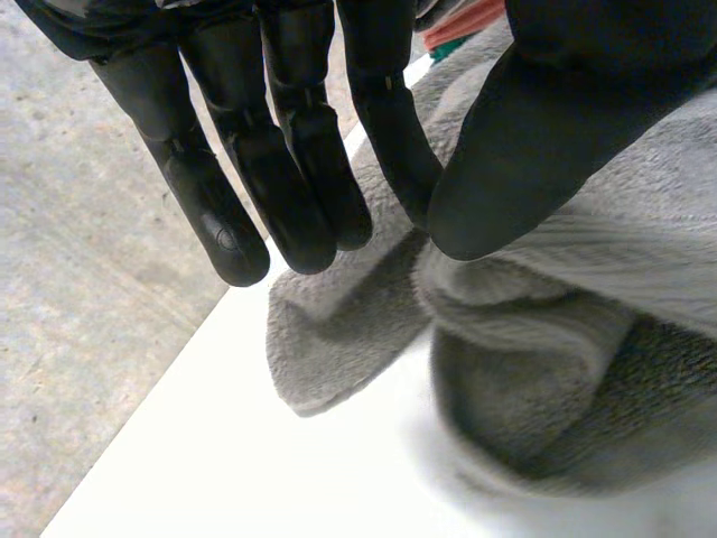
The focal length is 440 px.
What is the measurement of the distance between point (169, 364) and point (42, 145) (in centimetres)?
35.4

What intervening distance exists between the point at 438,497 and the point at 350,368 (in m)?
0.092

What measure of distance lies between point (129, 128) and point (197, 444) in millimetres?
499

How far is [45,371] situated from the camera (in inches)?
22.98

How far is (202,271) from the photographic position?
2.304ft

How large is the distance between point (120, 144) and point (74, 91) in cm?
8.9

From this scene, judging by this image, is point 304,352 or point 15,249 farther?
point 15,249

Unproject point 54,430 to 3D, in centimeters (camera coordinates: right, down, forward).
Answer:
(-41.0, 21.3, 58.5)

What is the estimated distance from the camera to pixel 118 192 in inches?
25.34

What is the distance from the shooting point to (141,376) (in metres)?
0.646

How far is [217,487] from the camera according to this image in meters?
0.314

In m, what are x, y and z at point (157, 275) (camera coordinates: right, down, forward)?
(-0.307, 0.004, 0.666)

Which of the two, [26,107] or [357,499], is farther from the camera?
[26,107]

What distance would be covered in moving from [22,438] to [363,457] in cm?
56.9

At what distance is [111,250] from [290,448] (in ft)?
1.631

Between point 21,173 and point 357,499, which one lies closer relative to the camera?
point 357,499

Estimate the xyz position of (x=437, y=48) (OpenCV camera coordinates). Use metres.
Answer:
(0.110, -0.317, 0.619)

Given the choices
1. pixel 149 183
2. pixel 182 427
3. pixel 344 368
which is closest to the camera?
pixel 344 368

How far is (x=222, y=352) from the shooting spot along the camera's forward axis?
514 mm

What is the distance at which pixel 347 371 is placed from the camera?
0.258 meters

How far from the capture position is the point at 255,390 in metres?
0.374

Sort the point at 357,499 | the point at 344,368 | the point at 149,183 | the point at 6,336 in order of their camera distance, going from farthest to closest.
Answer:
the point at 149,183 → the point at 6,336 → the point at 344,368 → the point at 357,499

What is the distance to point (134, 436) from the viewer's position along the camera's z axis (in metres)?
0.549
